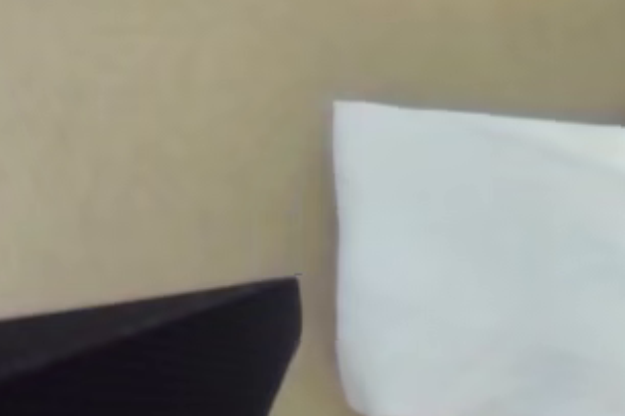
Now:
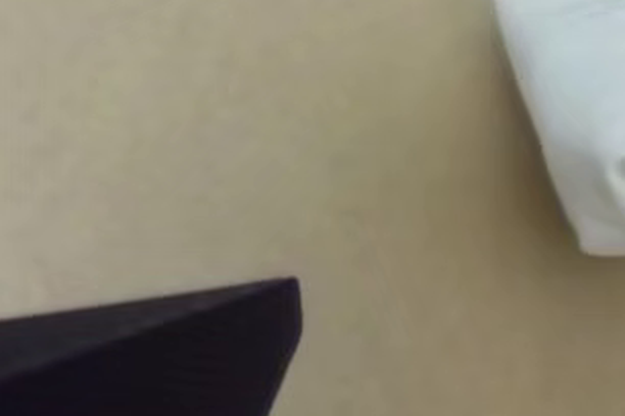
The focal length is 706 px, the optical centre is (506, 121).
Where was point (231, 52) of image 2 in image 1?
[107, 153]
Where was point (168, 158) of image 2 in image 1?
[59, 266]
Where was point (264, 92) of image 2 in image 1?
[141, 191]
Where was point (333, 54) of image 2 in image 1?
[205, 142]
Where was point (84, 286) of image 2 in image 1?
hidden
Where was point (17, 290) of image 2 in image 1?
out of view
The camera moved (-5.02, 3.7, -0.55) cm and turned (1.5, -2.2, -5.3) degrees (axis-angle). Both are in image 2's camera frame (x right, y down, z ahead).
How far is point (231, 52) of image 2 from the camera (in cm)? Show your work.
Same point in image 1: (107, 153)
Lens distortion: too large to triangulate
Depth by eye ≈ 30.1 cm
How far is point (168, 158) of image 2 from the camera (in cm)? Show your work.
Same point in image 1: (59, 266)
Lens distortion: too large to triangulate
Depth by eye ≈ 27.3 cm
